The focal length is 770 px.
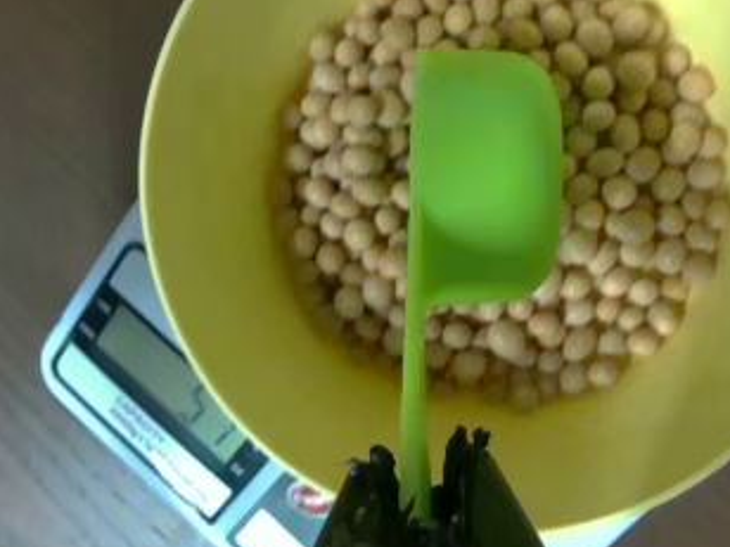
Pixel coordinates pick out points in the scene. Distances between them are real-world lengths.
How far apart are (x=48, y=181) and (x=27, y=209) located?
12mm

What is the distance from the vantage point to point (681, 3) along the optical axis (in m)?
0.137

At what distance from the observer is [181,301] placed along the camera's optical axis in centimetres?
14.4

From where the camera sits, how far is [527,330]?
162 millimetres

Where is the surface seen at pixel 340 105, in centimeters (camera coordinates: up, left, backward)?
(3.5, 0.5, -15.8)

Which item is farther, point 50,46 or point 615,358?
point 50,46

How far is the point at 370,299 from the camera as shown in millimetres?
163

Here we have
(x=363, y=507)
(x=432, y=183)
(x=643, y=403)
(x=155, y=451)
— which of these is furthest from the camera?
(x=155, y=451)

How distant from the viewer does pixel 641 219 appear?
0.150m

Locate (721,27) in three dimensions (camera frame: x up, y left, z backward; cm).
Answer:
(4.3, -6.2, -12.9)

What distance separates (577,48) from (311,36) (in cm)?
5.4

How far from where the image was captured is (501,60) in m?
0.122

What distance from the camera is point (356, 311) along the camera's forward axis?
16.5 centimetres

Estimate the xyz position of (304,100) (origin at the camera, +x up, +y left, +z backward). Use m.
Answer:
(0.037, 0.013, -0.163)

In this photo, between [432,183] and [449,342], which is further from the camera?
[449,342]

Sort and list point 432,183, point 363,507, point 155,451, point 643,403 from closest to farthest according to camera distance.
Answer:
1. point 363,507
2. point 432,183
3. point 643,403
4. point 155,451

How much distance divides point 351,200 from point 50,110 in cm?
12.5

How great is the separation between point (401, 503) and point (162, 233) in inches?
3.01

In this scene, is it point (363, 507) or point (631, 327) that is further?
point (631, 327)

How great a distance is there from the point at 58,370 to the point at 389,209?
0.127 meters

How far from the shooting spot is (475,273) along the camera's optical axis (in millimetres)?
116

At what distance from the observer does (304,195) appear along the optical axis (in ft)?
0.547

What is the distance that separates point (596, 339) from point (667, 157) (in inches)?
1.59
